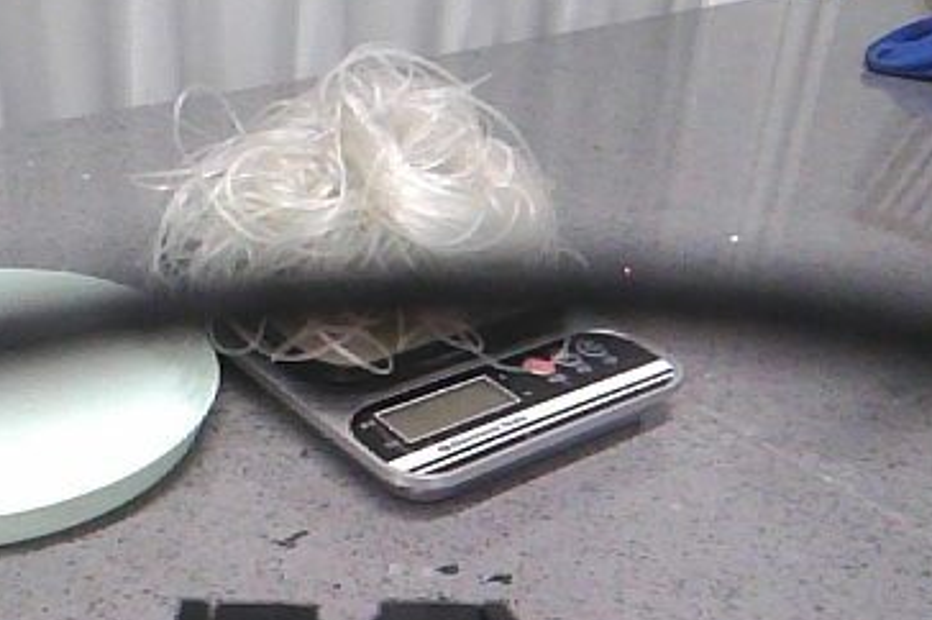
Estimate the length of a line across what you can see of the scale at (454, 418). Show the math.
Actual size ~ 14.7 cm
Edges: (313, 430), (678, 380)
Size in the image = sqrt((678 - 313)**2 + (430 - 380)**2) = 368 px
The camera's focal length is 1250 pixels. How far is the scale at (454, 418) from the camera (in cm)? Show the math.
Distance = focal length * actual size / size in the image = 1250 * 14.7 / 368 = 49.9 cm
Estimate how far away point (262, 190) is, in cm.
47.3
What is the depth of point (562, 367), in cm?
49.4
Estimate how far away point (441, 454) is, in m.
0.437
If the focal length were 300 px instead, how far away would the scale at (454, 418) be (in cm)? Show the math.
Distance = focal length * actual size / size in the image = 300 * 14.7 / 368 = 12.0 cm
